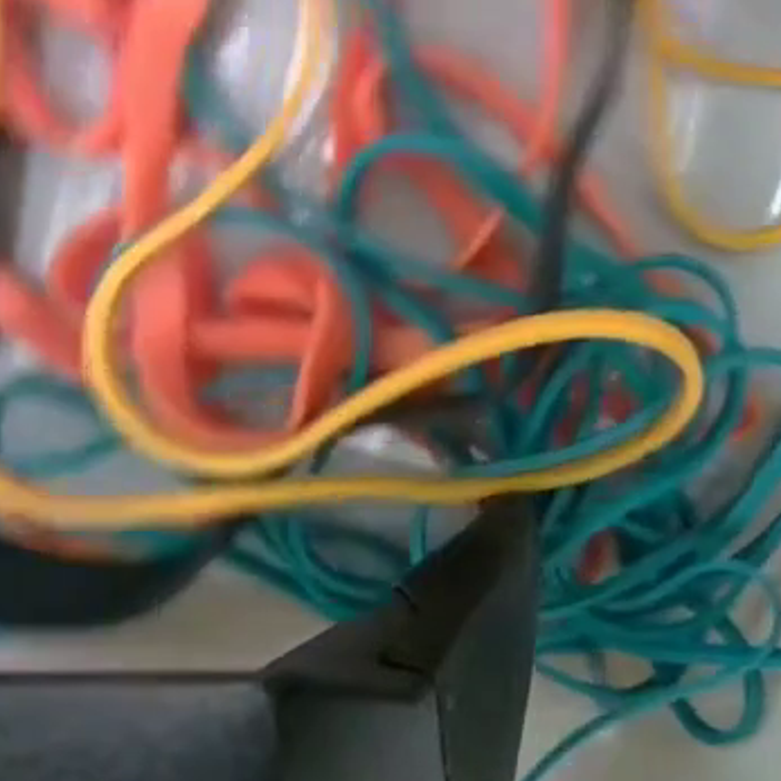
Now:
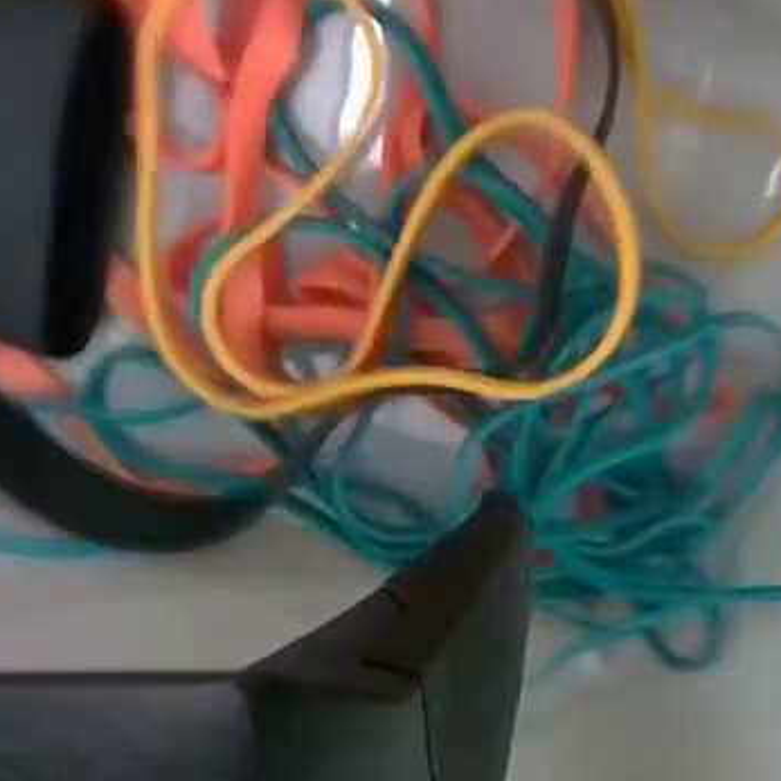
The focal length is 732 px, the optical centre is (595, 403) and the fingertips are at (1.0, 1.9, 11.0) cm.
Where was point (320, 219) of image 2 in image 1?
[252, 211]
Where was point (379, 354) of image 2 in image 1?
[337, 381]
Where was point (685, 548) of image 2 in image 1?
[713, 597]
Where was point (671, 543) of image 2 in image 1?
[698, 592]
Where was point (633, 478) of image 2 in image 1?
[650, 519]
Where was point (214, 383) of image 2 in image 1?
[138, 416]
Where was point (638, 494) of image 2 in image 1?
[656, 537]
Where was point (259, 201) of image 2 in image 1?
[171, 189]
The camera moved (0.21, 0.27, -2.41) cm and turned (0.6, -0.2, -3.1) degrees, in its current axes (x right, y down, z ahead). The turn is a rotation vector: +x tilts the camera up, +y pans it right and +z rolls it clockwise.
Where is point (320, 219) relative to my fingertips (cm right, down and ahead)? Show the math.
Same point in image 1: (252, 211)
Lens distortion: small
Without the rotation = (252, 211) rotated by (-0.6, 0.2, 3.1) degrees = (267, 201)
Disparity in x = 267 - 320 = -53 px
Pixels from centre = 267 - 595 = -328 px
Depth = (focal length * move right - pixels from centre * move ahead) / disparity = (732 * 0.21 - (-328) * (-2.41)) / (-53) = (153.72 - 790.48) / (-53) = -636.76 / (-53) = 12.0 cm
Right of the camera = (x - centre x) * depth / focal length = (320 - 595) * 12.0 / 732 = -4.5 cm
Down from the camera = (y - centre y) * depth / focal length = (219 - 403) * 12.0 / 732 = -3.0 cm
From the fingertips = (right, down, depth) - fingertips = (-4.5, -3.0, 12.0) - (1.0, 1.9, 11.0) = (-5.5, -4.9, 1.0) cm
Between the fingers? no
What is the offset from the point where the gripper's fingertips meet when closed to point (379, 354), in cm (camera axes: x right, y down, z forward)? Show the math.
Same point in image 1: (337, 381)
Lens distortion: small
Without the rotation = (337, 381) rotated by (-0.6, 0.2, 3.1) degrees = (341, 375)
Disparity in x = 341 - 379 = -38 px
Pixels from centre = 341 - 595 = -254 px
Depth = (focal length * move right - pixels from centre * move ahead) / disparity = (732 * 0.21 - (-254) * (-2.41)) / (-38) = (153.72 - 612.14) / (-38) = -458.42 / (-38) = 12.1 cm
Right of the camera = (x - centre x) * depth / focal length = (379 - 595) * 12.1 / 732 = -3.6 cm
Down from the camera = (y - centre y) * depth / focal length = (354 - 403) * 12.1 / 732 = -0.8 cm
From the fingertips = (right, down, depth) - fingertips = (-3.6, -0.8, 12.1) - (1.0, 1.9, 11.0) = (-4.6, -2.7, 1.1) cm
Between the fingers? no
